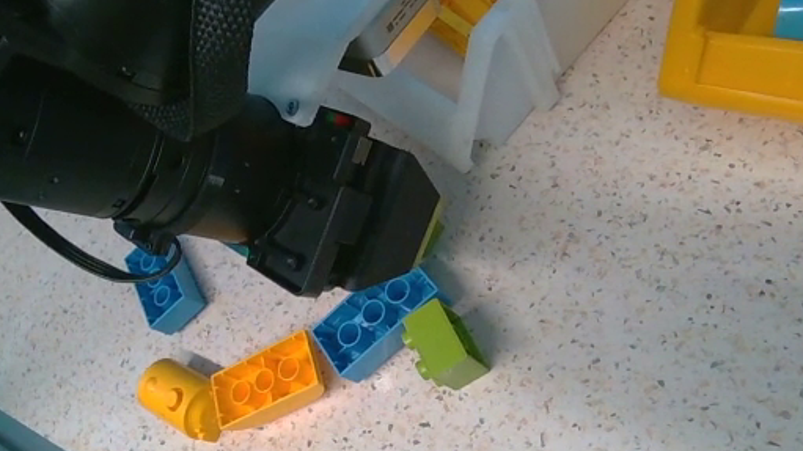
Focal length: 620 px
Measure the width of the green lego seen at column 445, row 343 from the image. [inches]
Somewhere near 1.0 in.
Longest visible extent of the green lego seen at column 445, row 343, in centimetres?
Maybe 4.1 cm.
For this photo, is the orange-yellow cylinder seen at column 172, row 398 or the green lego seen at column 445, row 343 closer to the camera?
It's the green lego.
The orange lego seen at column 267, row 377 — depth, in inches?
Depth: 12.9 in.
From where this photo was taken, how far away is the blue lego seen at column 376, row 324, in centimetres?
Approximately 29.7 cm.
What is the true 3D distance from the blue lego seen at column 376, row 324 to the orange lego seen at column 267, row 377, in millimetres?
Estimated: 71 mm.
